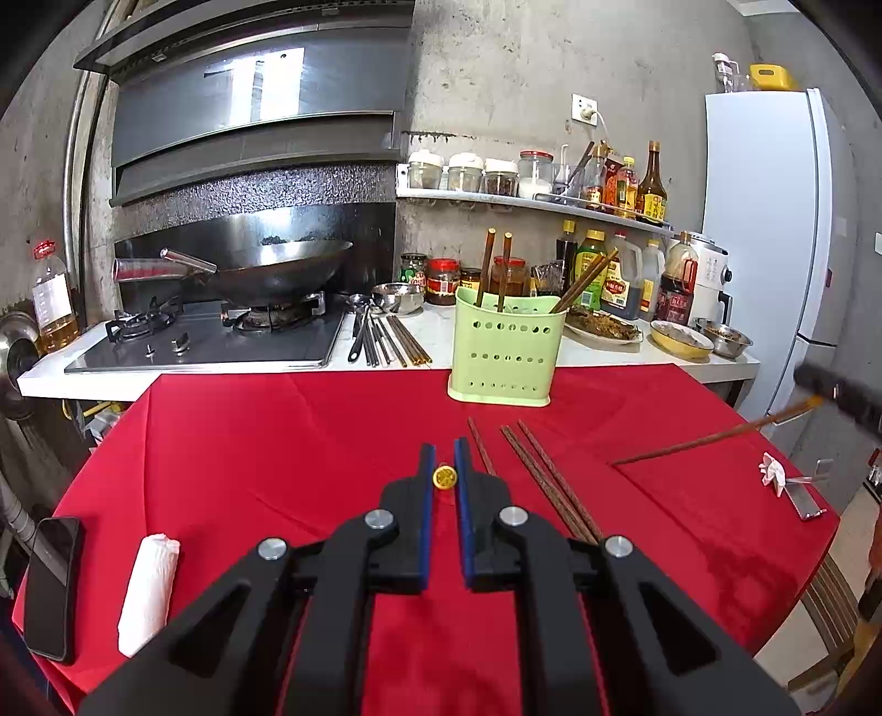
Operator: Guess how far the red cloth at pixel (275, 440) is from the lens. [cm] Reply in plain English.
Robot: From the viewpoint of this photo, the red cloth at pixel (275, 440) is 34.6 centimeters away.
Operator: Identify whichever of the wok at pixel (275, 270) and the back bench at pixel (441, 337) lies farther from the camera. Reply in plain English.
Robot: Comparing the wok at pixel (275, 270) with the back bench at pixel (441, 337), the object at greater depth is the back bench.
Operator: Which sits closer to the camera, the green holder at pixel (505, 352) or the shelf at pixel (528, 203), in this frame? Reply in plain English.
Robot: For the green holder at pixel (505, 352) versus the shelf at pixel (528, 203), closer to the camera is the green holder.
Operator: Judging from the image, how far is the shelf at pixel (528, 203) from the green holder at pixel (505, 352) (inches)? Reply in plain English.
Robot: The Euclidean distance from the shelf at pixel (528, 203) to the green holder at pixel (505, 352) measures 19.3 inches.
